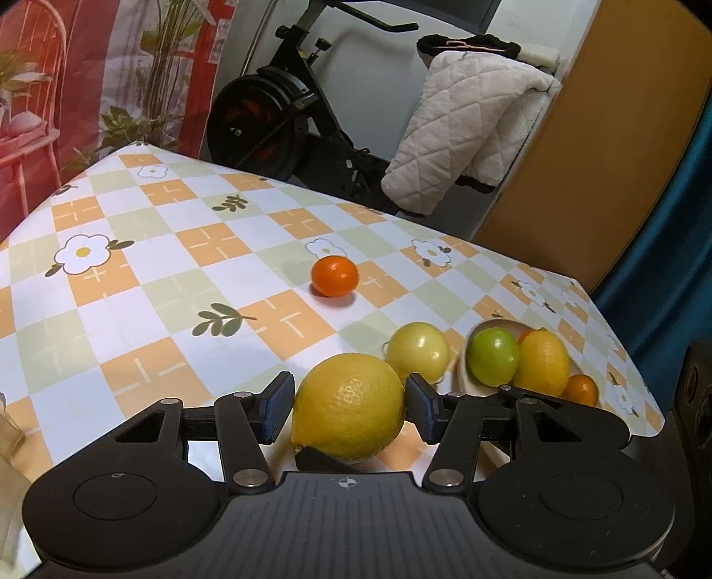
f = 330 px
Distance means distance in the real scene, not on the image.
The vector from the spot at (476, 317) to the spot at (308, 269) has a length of 0.186m.
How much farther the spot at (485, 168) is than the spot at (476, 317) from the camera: 0.402m.
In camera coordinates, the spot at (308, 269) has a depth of 0.300m.
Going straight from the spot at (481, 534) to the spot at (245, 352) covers 0.193m.
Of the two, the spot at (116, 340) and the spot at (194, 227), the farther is the spot at (194, 227).
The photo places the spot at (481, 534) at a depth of 0.043m.
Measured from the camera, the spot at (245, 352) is 0.213m away.
